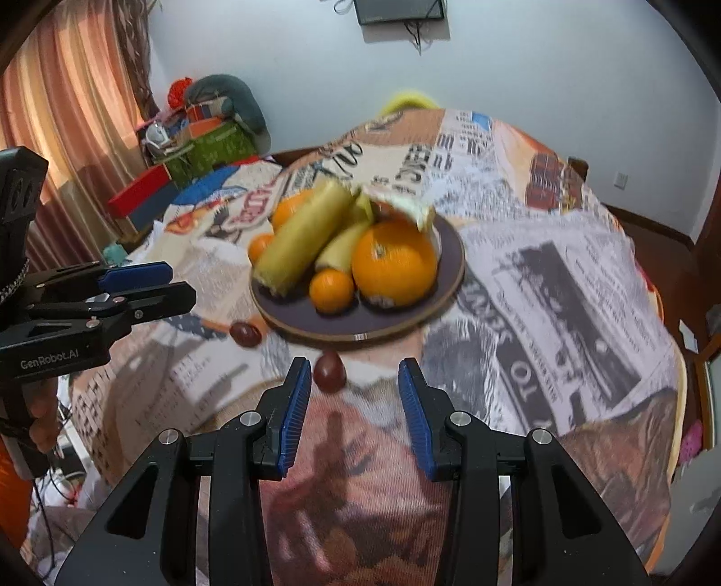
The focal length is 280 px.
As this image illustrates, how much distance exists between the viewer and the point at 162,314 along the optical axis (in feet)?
0.422

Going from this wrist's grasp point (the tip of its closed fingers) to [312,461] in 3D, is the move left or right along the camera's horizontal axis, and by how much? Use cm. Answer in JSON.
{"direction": "left", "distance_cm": 2.4}

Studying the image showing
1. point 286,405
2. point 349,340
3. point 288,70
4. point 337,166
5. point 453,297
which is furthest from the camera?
point 288,70

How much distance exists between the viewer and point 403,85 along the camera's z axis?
106.6cm

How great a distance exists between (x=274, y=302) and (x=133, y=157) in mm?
1872

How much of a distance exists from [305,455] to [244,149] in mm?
1789

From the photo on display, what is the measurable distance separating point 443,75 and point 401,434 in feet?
4.782

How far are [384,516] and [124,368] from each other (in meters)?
0.259

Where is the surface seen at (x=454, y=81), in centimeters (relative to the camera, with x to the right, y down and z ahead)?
(48.3, -103.5, 96.1)

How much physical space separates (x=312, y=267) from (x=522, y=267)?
188mm

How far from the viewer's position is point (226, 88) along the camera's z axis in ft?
3.724

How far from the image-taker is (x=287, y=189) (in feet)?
1.307

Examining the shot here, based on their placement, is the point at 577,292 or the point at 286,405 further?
the point at 577,292

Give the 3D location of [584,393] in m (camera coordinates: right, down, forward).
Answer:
(0.169, 0.068, 0.142)

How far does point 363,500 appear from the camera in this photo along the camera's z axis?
11.9 cm

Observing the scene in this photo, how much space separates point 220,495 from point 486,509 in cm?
6.0

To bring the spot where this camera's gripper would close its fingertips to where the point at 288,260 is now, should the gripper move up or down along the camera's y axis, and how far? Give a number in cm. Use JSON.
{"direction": "up", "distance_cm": 6.6}

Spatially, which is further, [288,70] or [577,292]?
[288,70]

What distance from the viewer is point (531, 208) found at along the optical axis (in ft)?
0.961

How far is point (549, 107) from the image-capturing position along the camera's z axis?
847 mm

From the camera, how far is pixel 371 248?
0.629ft

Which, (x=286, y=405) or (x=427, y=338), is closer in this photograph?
(x=286, y=405)

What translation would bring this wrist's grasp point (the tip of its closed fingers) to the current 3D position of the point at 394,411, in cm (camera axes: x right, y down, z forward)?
(2.4, 3.1, 2.7)

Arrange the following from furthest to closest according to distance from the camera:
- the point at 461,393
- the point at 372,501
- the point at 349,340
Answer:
the point at 349,340 > the point at 461,393 > the point at 372,501

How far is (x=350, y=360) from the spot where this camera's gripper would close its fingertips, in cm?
5.8

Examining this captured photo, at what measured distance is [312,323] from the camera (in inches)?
8.08

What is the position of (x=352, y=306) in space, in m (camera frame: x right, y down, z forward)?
(0.000, 0.006, 0.220)
